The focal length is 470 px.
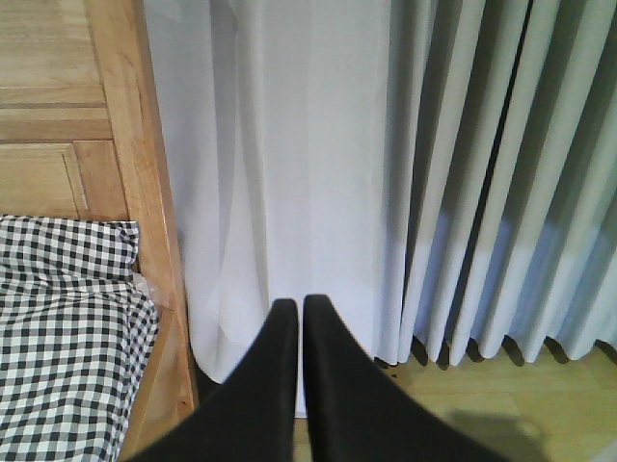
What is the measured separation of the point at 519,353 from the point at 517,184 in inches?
22.02

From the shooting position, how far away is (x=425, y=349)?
1362mm

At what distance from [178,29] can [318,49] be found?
24.1cm

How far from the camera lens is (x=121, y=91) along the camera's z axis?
722 mm

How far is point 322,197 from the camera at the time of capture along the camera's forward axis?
0.93 m

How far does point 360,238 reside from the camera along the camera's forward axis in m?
0.96

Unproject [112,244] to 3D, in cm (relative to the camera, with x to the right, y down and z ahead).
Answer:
(-31.6, 5.7, 81.4)

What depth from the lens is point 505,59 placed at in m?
0.91

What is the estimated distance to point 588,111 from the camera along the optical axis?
102.7cm

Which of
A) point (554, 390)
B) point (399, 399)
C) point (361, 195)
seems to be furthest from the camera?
point (554, 390)

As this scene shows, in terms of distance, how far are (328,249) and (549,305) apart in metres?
0.64

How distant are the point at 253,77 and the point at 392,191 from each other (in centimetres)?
41.5

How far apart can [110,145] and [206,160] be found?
193mm

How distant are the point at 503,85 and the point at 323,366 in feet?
3.20

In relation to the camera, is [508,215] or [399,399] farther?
[508,215]

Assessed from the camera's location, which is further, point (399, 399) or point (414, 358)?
point (414, 358)

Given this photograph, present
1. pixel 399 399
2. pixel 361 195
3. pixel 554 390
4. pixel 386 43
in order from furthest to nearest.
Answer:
pixel 554 390 > pixel 361 195 > pixel 386 43 > pixel 399 399

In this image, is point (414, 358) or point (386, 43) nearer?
point (386, 43)

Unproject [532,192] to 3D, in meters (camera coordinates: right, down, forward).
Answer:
(0.518, -0.041, 1.069)

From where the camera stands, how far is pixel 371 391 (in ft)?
0.25

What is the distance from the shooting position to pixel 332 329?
0.314 ft

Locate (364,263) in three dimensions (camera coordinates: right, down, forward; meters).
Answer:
(0.136, 0.107, 0.983)

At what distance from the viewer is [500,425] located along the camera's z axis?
117.5cm
